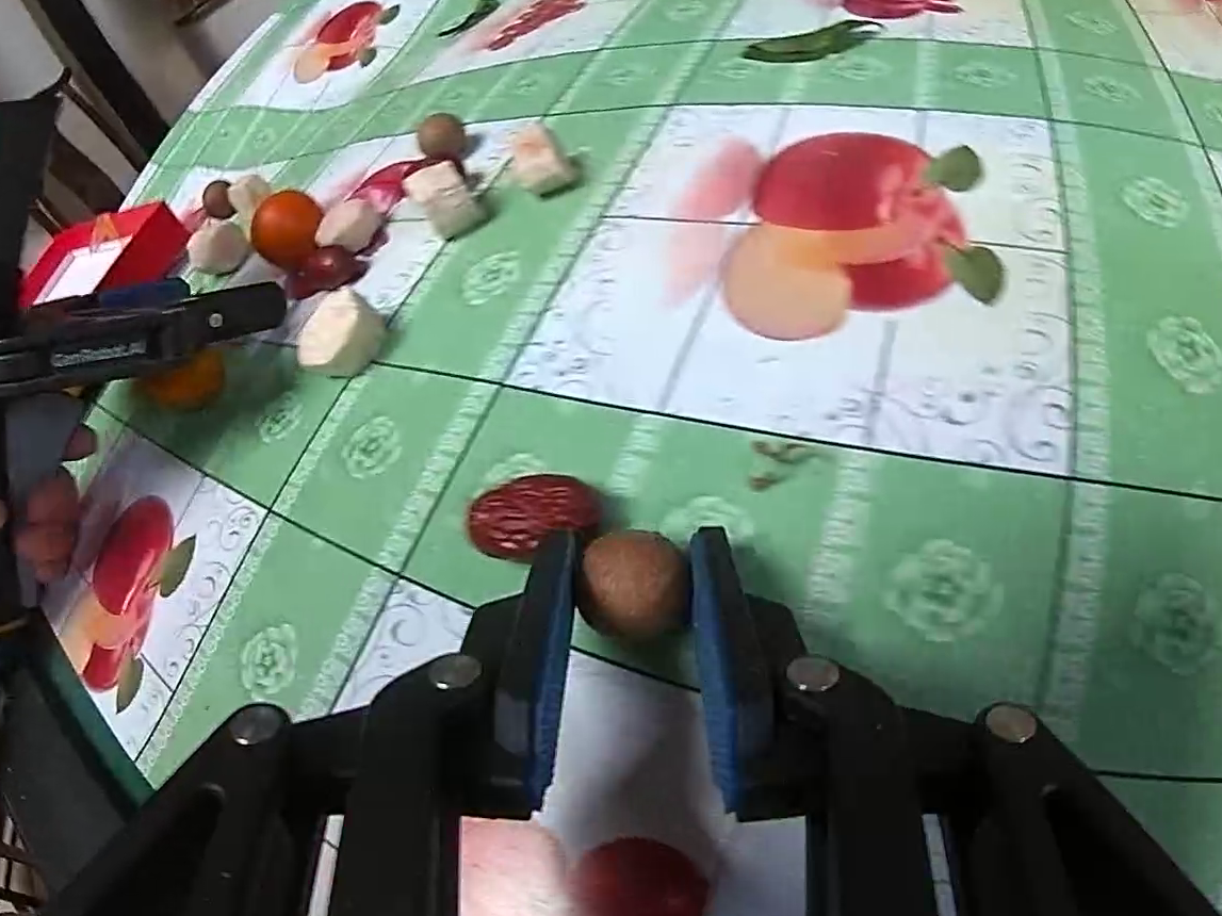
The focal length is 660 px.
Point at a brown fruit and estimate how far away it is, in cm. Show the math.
Location: (631, 571)
Edge pixels: (634, 530), (634, 641)
Span in the image = 641 - 530 = 111 px
True span ≈ 2.0 cm
Depth = focal length × true span / span in the image = 660 × 2.0 / 111 = 11.9 cm
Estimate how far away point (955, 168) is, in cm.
17.1
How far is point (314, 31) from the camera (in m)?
0.43
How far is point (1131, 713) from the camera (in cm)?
7.9
